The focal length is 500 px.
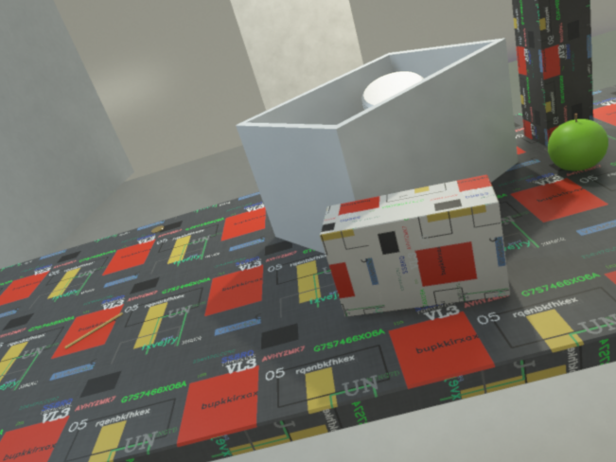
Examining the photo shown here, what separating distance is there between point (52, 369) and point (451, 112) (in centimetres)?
56.3

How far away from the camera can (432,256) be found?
456mm

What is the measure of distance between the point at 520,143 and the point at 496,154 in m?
0.120

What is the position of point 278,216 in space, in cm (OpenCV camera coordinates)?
(-4.1, -2.0, 68.3)

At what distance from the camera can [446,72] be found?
0.581 meters

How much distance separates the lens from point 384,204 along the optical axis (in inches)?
18.90

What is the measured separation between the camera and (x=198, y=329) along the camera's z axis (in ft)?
1.842

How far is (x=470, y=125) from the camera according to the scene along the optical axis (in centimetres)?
62.8

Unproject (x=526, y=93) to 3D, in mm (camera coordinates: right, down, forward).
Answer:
(320, -201, 738)

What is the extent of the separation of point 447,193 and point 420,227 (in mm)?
47

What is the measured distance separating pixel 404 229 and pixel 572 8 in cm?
42.8

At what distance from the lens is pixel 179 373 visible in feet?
1.641

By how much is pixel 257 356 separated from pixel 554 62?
0.547 meters

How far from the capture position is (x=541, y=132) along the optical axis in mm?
729

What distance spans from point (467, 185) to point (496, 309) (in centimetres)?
11.7

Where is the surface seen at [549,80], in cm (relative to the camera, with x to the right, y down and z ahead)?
(32.6, -20.3, 68.3)

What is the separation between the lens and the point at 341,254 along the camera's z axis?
0.470 meters

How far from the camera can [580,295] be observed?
1.437ft
